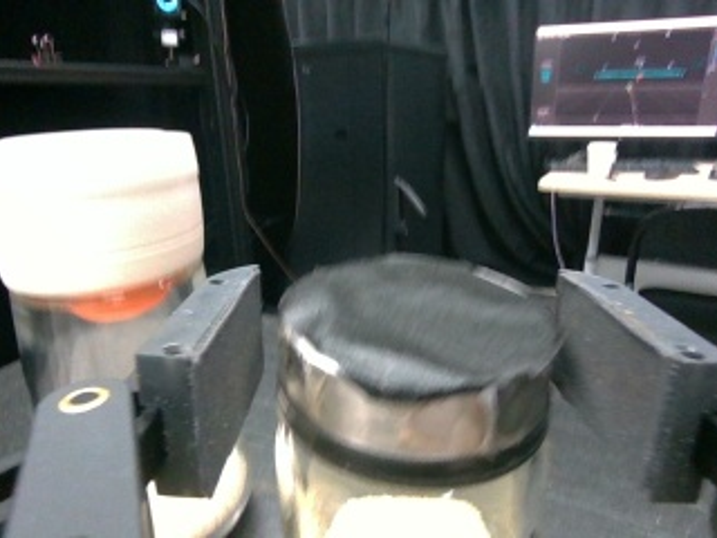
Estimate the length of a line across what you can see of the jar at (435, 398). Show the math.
Real size ≈ 4.0 cm
Endpoints: (278, 393), (546, 402)
Size in the image = √((546 - 278)² + (402 - 393)²) = 268 px
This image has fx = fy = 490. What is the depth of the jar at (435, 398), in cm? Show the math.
Distance = focal length · real size / size in the image = 490 · 4.0 / 268 = 7.3 cm
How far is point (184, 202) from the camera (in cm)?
13.5
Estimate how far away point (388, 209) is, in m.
1.63
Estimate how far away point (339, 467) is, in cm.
6.9
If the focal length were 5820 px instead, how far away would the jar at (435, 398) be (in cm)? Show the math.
Distance = focal length · real size / size in the image = 5820 · 4.0 / 268 = 86.9 cm
